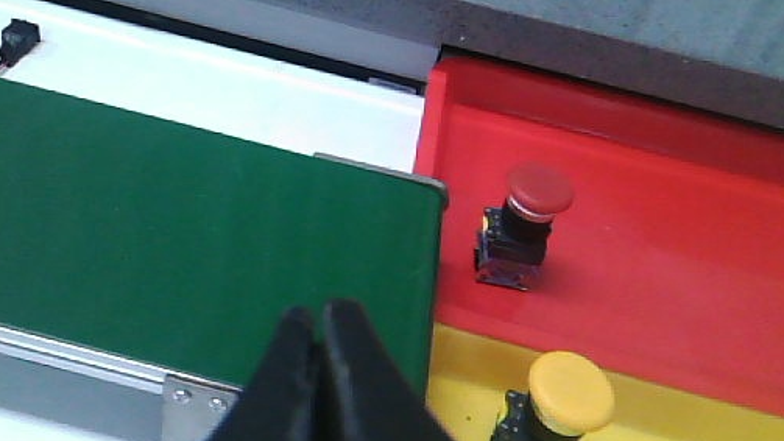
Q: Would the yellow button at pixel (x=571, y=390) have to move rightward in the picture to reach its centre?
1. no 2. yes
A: 1
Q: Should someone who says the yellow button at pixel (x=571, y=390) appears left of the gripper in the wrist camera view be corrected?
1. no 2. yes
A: 2
